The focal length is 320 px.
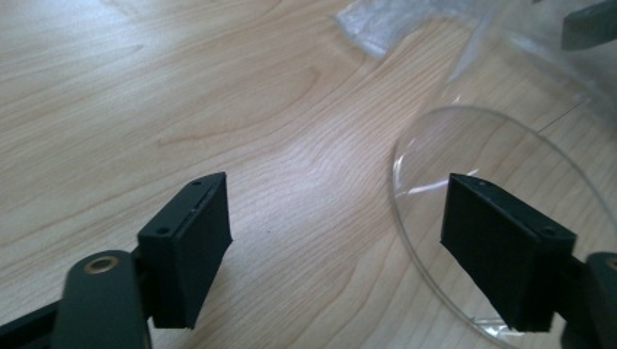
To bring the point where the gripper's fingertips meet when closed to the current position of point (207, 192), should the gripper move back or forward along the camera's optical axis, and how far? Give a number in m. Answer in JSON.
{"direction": "back", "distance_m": 0.029}

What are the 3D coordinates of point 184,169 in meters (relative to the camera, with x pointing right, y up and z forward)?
(-0.054, 0.002, 0.136)

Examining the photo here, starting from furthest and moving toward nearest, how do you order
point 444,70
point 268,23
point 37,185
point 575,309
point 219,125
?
point 444,70, point 268,23, point 219,125, point 37,185, point 575,309

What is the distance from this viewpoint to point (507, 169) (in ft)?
0.602

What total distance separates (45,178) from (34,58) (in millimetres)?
65

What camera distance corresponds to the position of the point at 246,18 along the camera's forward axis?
194 millimetres

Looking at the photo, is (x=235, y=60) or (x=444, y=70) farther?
(x=444, y=70)

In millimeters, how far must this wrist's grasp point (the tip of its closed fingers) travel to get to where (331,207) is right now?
32

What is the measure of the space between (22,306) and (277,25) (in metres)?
0.181

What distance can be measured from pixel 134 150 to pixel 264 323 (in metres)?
0.090

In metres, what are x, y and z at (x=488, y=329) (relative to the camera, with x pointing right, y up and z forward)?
(0.077, -0.066, 0.134)

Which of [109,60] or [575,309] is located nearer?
[575,309]

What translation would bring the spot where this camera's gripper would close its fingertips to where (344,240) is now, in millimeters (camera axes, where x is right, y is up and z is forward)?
(6, -21, 25)

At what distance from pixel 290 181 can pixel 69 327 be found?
104 mm

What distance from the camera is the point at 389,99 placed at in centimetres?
18.8

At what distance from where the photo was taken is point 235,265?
0.122m

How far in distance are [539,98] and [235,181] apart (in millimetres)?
228

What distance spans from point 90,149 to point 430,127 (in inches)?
6.77

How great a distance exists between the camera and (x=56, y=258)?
109mm

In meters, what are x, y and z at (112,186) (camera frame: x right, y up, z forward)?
(-0.078, -0.005, 0.125)

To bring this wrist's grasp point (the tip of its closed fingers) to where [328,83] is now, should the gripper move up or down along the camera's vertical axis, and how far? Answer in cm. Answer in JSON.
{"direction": "up", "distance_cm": 6.0}

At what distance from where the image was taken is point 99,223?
0.118 metres

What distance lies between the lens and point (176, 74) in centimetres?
16.0

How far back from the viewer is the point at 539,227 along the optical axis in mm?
68

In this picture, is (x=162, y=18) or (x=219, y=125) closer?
(x=219, y=125)

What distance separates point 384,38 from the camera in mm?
218

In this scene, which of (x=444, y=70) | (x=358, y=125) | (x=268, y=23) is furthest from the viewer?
(x=444, y=70)
